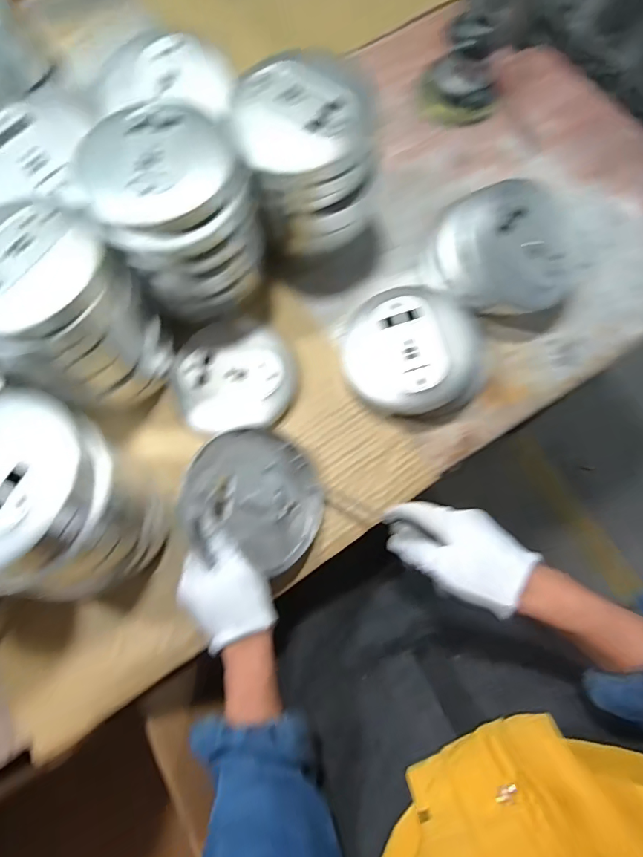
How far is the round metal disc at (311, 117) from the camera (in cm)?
39.6
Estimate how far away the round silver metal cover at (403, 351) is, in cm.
46.1
